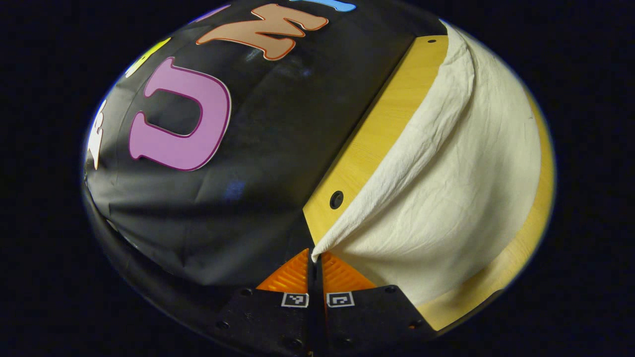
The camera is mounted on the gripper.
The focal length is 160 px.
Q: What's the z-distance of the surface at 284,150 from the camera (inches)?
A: From the viewpoint of this photo, the surface at 284,150 is 16.0 inches away.
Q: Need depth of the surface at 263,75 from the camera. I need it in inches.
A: The camera is separated from the surface at 263,75 by 10.9 inches.
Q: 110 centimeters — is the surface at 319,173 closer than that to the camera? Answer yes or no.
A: yes
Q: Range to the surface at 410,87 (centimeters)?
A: The surface at 410,87 has a depth from the camera of 32.8 centimeters.
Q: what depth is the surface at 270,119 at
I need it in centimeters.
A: In camera coordinates, the surface at 270,119 has a depth of 34.7 centimeters.
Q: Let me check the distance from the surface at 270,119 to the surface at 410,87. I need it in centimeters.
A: The actual distance between the surface at 270,119 and the surface at 410,87 is close to 41.5 centimeters.
